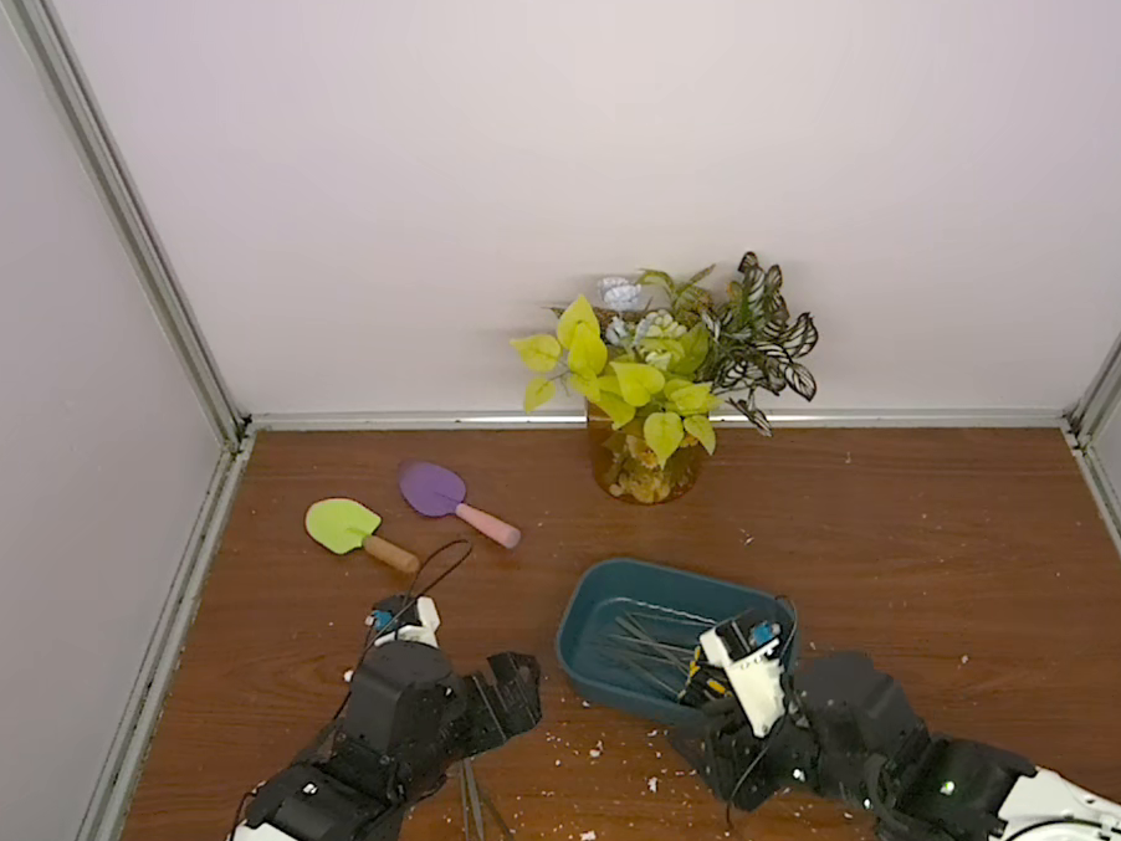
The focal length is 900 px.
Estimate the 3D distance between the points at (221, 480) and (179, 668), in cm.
33.2
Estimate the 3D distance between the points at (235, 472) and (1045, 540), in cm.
106.1
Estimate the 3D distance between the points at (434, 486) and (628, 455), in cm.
26.4
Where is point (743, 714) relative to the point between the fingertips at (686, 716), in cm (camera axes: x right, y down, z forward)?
3.7, -2.3, -9.1
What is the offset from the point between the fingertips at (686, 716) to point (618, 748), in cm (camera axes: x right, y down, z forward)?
-5.9, 6.9, 14.6
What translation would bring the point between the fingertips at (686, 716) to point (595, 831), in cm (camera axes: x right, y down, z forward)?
-8.1, 13.5, 8.9
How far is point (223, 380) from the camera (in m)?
1.219
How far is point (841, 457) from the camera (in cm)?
121.2
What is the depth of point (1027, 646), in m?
1.024
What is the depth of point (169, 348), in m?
1.132
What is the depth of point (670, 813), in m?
0.892
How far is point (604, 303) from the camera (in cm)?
97.9
